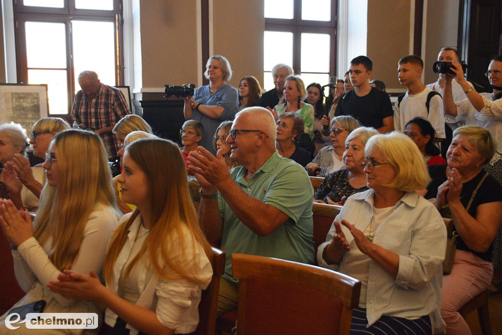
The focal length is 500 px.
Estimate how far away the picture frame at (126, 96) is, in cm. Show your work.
Edge pixels: (116, 85), (132, 113)
Real span ≈ 37.3 cm
Apparent span = sqrt((132 - 116)^2 + (113 - 85)^2) = 32 px
Distance = focal length * real span / apparent span = 500 * 37.3 / 32 = 582.8 cm
